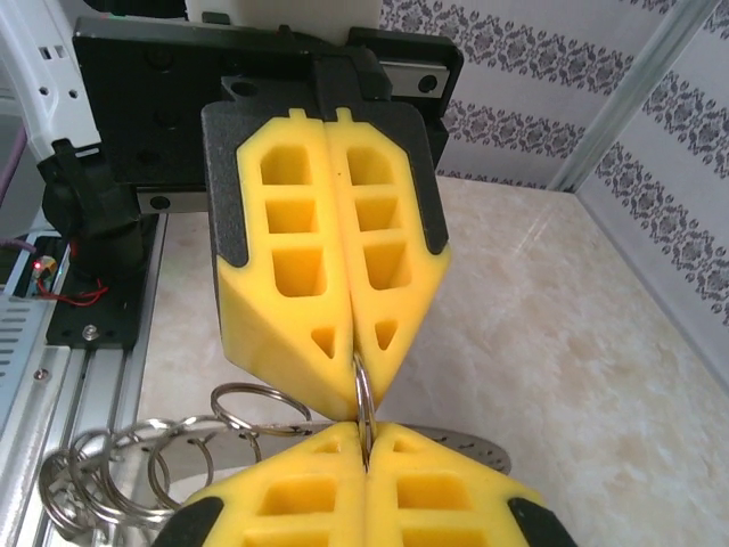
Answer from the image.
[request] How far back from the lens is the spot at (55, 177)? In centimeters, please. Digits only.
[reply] 33.8
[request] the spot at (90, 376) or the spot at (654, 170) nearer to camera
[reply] spot at (90, 376)
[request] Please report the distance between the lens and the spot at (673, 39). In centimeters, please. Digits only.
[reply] 70.2
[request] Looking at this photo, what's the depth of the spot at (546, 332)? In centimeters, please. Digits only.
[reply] 57.1
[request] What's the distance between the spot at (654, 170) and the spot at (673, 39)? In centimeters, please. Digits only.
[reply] 20.2
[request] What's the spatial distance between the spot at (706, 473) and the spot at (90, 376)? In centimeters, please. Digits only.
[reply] 63.4
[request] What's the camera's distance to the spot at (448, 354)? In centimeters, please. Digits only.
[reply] 50.2
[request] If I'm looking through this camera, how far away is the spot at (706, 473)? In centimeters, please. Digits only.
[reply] 48.8
